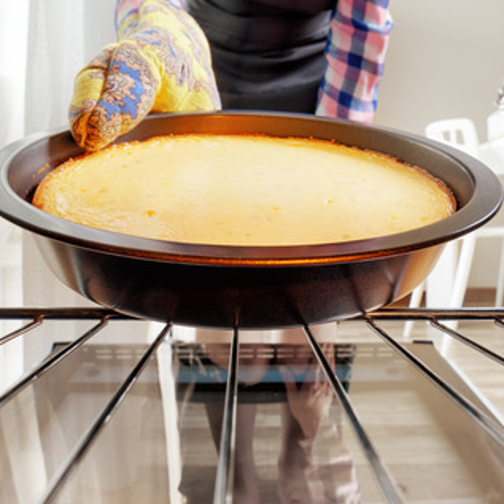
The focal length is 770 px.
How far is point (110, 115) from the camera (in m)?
0.481
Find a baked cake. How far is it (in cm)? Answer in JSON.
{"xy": [242, 191], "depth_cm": 46.7}
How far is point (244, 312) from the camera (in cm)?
36.8
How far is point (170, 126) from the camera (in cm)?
55.2
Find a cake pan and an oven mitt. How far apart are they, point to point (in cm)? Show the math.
Cake pan: at (224, 264), depth ≈ 34.2 cm
Oven mitt: at (143, 75), depth ≈ 51.3 cm
Offset in the image plane ≈ 12.0 cm
Depth offset = 51.3 - 34.2 = 17.1 cm
Straight-line distance = √(offset in the image plane² + depth offset²) = √(12.0² + 17.1²) = 20.9 cm
